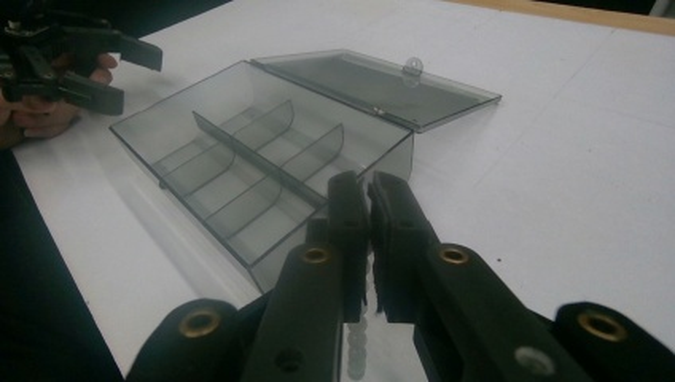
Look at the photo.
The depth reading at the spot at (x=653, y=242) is 18 centimeters.
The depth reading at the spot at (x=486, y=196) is 22 centimeters.
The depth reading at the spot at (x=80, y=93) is 26 centimeters.
